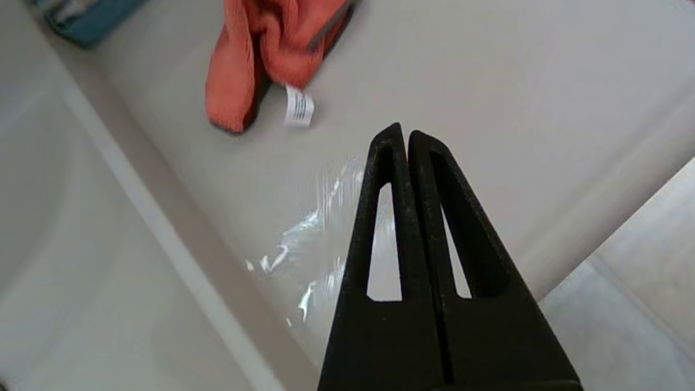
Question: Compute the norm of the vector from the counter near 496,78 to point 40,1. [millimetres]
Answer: about 406 mm

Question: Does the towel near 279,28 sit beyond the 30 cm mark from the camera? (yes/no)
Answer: yes

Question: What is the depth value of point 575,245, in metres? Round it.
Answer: about 0.32 m

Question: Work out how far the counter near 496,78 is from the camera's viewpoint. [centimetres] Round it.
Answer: about 37 cm

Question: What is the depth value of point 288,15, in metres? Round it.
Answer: about 0.38 m

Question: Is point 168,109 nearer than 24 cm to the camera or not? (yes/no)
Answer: no

